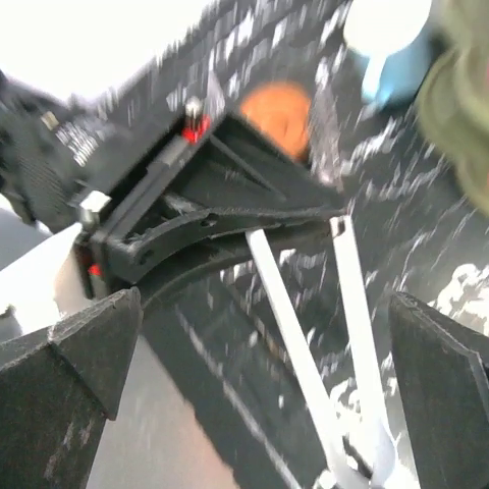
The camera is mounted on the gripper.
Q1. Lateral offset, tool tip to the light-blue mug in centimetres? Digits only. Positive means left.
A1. -11.6

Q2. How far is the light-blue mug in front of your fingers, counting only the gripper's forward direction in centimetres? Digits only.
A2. 36.9

